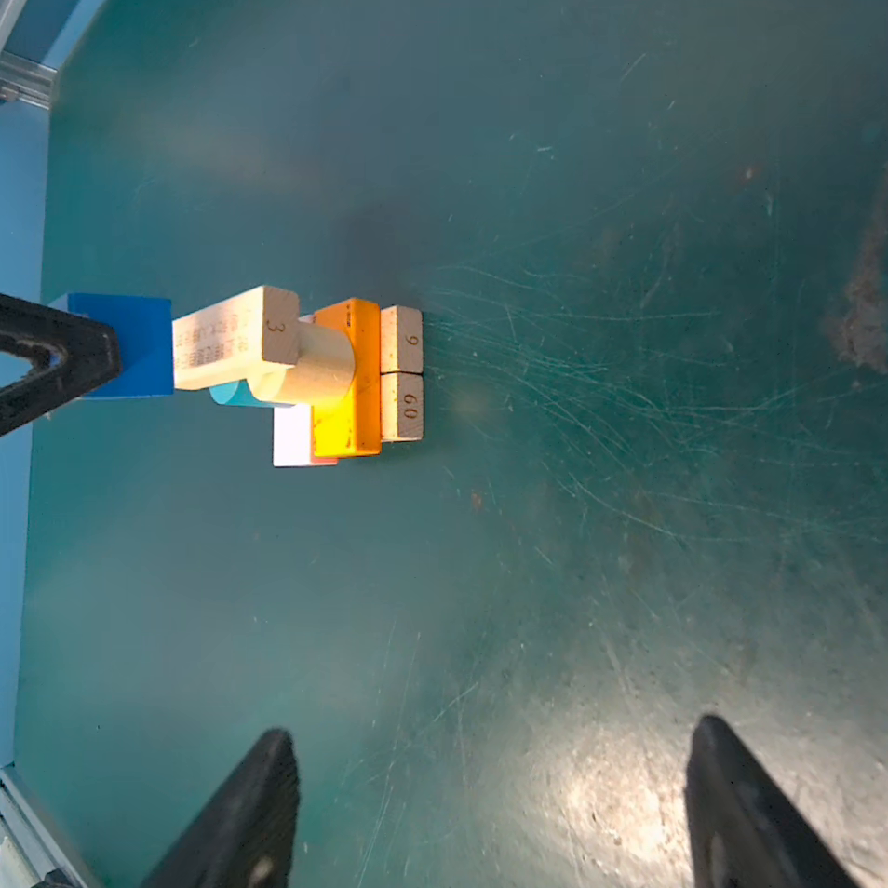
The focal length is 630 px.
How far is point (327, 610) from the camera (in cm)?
29.3
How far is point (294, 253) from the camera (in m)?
0.33
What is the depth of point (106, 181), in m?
0.56
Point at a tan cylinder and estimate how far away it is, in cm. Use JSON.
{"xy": [316, 382], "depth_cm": 23.1}
